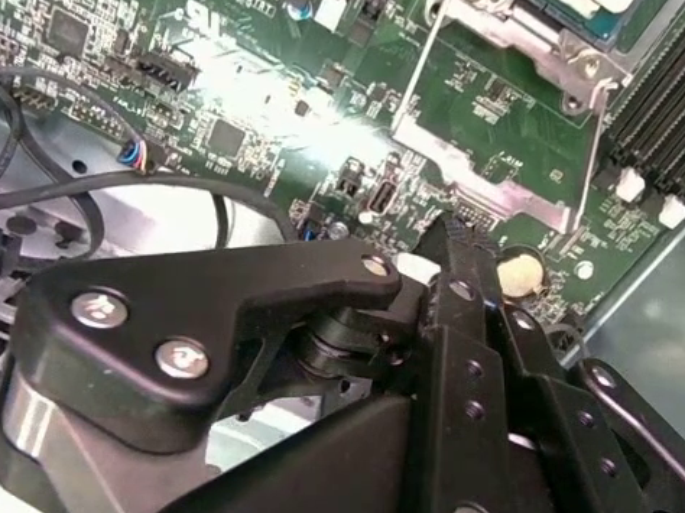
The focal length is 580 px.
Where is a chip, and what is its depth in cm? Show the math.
Position in the image: (67, 33)
Opposite edges: (48, 28), (87, 39)
Apparent span = sqrt((87 - 48)**2 + (39 - 28)**2) = 41 px
True span ~ 1.3 cm
Distance from the camera = focal length * true span / apparent span = 580 * 1.3 / 41 = 18.4 cm
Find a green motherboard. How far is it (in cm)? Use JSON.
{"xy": [279, 103], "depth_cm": 19.9}
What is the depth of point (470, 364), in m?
0.09
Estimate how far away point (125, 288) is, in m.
0.07
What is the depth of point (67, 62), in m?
0.19
